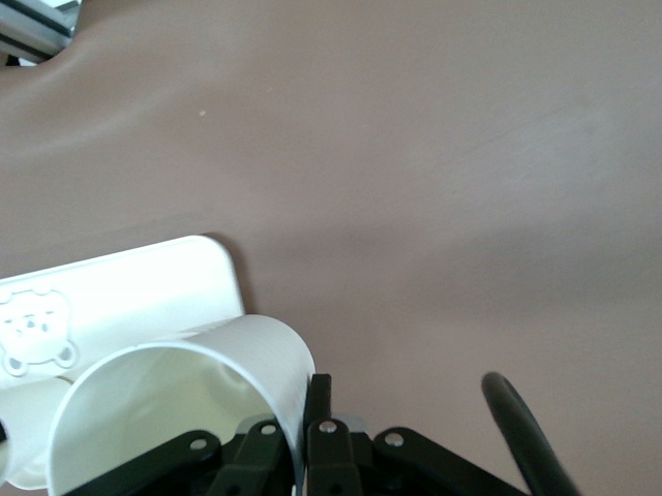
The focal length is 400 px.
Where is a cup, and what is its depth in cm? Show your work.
Pixel: (246, 367)
Endpoints: (59, 407), (304, 401)
Size in the image = sqrt((304 - 59)^2 + (407 - 401)^2) = 245 px
Physical size: about 7.3 cm
Distance from the camera = focal length * physical size / size in the image = 400 * 7.3 / 245 = 11.9 cm
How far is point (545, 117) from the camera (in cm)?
31.0
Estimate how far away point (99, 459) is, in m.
0.127
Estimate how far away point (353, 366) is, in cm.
35.6
